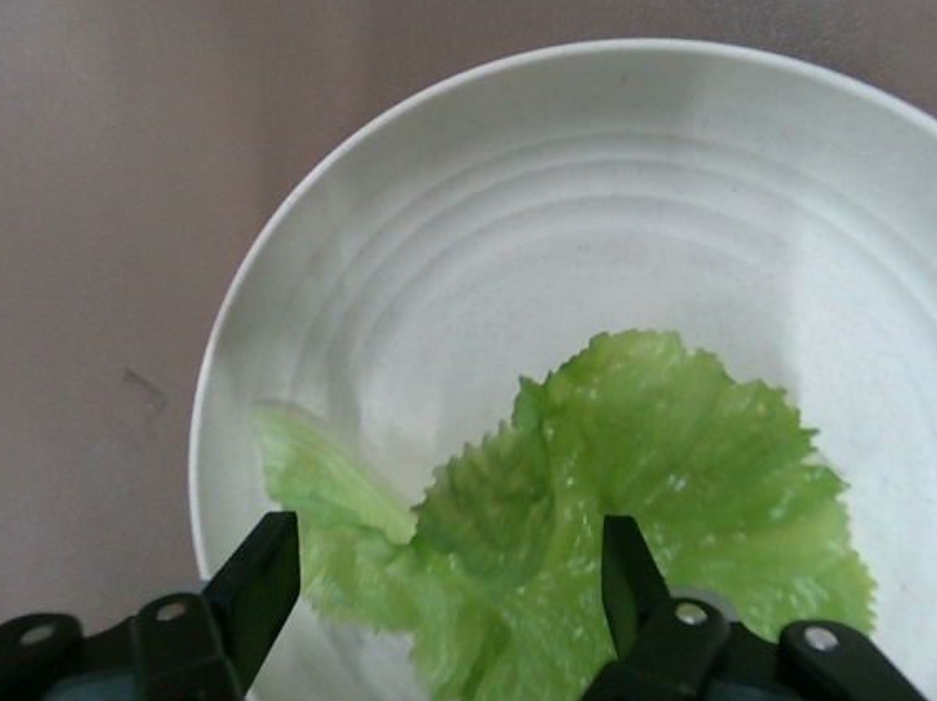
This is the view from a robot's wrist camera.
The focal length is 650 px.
Locate the lettuce and estimate the distance from the camera (cm).
650,476, 15.2 cm
